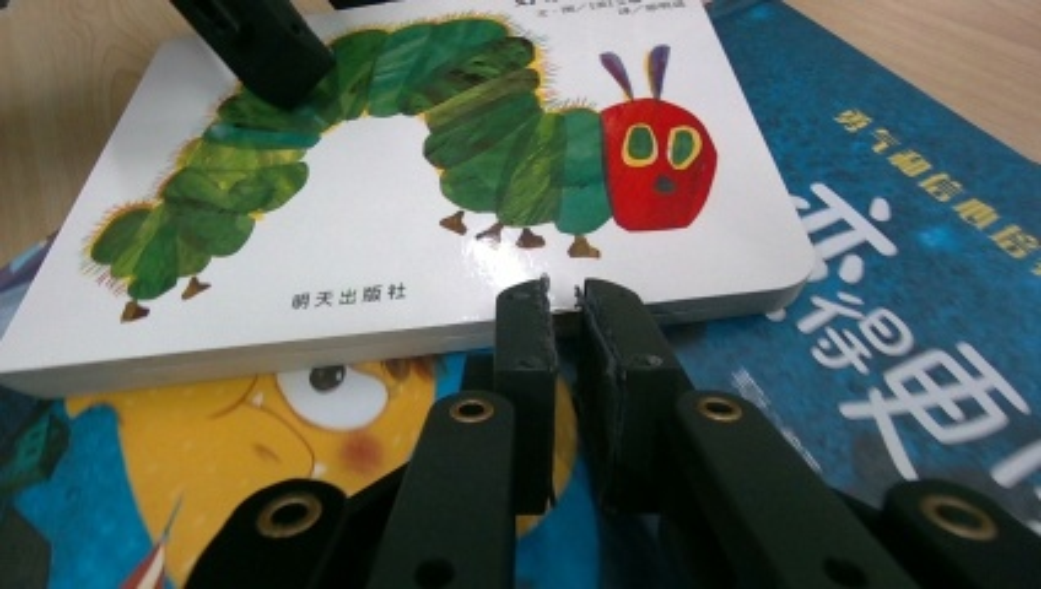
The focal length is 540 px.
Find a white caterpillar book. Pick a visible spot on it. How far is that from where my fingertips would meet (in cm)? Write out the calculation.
Where the fingertips would meet: at (561, 325), depth ≈ 11.2 cm
White caterpillar book: at (521, 143), depth ≈ 12.3 cm
Ahead = object depth - fingertip depth = 12.3 - 11.2 = 1.1 cm
Right of the fingertips ≈ -0.8 cm
Down from the fingertips ≈ -4.1 cm
Distance = √(ahead² + right² + down²) = √(1.1² + (-0.8)² + (-4.1)²) = 4.3 cm
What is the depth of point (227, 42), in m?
0.125
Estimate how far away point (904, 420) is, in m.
0.097
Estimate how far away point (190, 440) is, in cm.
11.7
